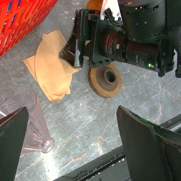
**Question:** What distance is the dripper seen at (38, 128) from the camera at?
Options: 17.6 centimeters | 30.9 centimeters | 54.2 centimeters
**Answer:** 30.9 centimeters

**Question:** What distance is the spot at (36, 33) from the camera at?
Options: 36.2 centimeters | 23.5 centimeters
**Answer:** 36.2 centimeters

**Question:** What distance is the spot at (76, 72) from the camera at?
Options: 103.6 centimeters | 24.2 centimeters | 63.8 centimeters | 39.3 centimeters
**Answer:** 39.3 centimeters

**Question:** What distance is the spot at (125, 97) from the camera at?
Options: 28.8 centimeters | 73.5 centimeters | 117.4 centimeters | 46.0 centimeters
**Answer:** 46.0 centimeters

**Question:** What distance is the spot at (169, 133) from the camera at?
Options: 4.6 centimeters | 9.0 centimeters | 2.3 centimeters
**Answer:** 9.0 centimeters

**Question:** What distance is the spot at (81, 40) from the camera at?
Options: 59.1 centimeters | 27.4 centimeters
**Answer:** 27.4 centimeters

